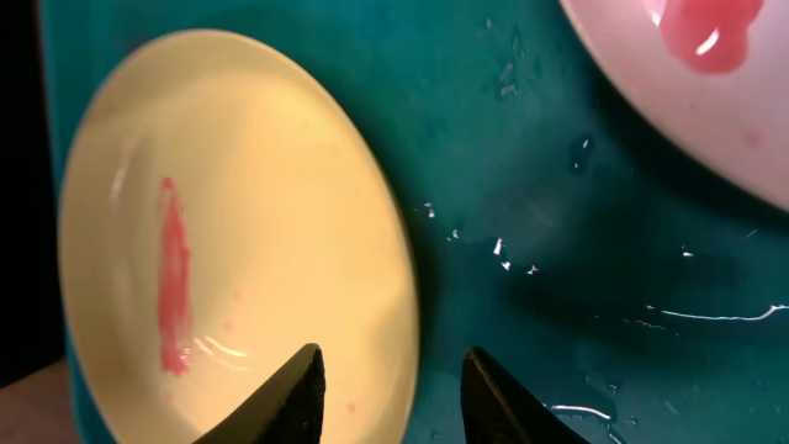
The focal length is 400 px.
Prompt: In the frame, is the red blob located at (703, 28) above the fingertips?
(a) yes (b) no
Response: (a) yes

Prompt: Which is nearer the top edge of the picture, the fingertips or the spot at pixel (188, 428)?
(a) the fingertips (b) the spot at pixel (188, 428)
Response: (a) the fingertips

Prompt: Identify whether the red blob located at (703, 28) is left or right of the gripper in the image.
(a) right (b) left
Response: (a) right

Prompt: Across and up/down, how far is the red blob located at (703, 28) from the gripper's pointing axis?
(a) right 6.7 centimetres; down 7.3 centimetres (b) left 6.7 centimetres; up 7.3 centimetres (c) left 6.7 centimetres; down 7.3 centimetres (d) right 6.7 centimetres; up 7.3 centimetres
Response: (d) right 6.7 centimetres; up 7.3 centimetres

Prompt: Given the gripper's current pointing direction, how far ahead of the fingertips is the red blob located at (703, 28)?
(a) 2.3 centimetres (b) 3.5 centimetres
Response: (a) 2.3 centimetres

